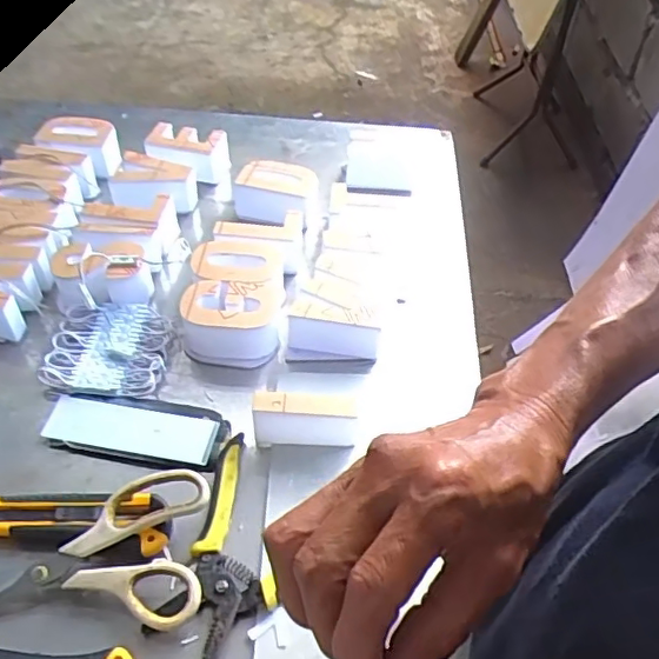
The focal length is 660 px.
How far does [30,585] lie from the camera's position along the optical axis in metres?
0.446

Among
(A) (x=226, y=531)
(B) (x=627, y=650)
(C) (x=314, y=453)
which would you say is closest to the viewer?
(B) (x=627, y=650)

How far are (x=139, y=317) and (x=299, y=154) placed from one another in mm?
341

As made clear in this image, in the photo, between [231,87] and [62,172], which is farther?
[231,87]

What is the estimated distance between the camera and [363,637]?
0.753 feet

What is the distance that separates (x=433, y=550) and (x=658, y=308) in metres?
0.192

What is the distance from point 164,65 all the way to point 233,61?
255 millimetres

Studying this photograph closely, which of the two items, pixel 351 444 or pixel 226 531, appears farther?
pixel 351 444

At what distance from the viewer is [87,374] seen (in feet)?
1.830

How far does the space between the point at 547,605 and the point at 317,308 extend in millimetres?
349

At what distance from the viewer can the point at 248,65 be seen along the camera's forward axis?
2481mm

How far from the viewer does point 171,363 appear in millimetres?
583

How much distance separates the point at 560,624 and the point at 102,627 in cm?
30.8

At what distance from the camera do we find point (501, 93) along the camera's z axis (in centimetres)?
248.2

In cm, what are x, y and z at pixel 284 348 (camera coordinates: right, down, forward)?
(-4.1, 1.8, 59.9)

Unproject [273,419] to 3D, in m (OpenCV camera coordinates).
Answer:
(-0.043, 0.069, 0.506)

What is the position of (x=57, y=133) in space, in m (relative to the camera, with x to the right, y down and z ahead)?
(-0.311, -0.223, 0.752)

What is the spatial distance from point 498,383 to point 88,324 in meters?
0.410

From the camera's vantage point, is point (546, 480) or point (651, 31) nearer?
point (546, 480)

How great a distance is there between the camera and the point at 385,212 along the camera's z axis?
69.1 cm

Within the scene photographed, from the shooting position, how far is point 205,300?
0.581 m

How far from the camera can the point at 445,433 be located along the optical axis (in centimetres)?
26.9

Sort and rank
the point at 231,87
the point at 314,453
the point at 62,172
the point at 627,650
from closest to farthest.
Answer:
the point at 627,650 < the point at 314,453 < the point at 62,172 < the point at 231,87
